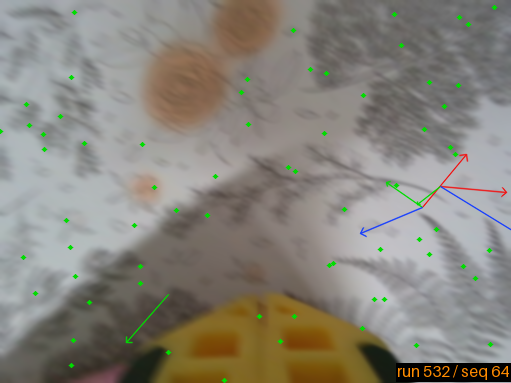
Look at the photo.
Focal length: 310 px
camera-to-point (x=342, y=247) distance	14 centimetres
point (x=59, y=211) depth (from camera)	16 centimetres
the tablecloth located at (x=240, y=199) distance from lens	15 centimetres
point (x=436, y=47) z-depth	13 centimetres
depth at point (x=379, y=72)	14 centimetres
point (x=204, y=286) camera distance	15 centimetres
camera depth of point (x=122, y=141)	15 centimetres
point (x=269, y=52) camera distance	14 centimetres
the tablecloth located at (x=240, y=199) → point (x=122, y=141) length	6 centimetres
